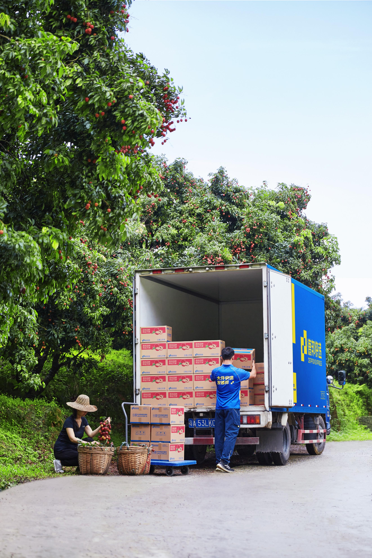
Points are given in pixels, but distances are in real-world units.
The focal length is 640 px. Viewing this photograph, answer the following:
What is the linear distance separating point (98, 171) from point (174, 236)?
1241cm

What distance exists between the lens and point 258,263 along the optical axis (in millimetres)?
9875

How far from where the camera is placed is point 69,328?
12.4 metres

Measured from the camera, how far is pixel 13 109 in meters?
5.75

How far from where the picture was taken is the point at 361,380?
84.1 ft

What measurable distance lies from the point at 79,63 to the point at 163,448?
5525 mm

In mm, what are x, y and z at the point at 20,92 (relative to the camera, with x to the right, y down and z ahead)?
(-1479, -1664, 5746)

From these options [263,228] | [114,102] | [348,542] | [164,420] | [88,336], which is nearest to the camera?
[348,542]

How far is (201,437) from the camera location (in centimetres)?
1032

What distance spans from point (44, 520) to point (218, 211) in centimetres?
1457

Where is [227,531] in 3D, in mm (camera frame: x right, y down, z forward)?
(334, 2045, 5219)

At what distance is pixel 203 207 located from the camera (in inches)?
770

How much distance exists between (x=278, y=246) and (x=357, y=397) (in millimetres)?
8577

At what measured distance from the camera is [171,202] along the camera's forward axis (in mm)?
20406

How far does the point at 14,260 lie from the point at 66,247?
4.24 ft

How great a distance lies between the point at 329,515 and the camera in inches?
236

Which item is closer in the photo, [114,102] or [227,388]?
[114,102]

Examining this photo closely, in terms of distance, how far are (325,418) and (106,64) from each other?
9927 mm

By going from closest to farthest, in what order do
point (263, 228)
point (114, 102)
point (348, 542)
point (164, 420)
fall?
point (348, 542) < point (114, 102) < point (164, 420) < point (263, 228)

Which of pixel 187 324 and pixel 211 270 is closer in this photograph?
pixel 211 270

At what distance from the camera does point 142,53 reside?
748cm

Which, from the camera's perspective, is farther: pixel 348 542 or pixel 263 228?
pixel 263 228

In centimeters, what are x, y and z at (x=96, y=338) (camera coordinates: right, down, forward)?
(-181, 121, 1305)
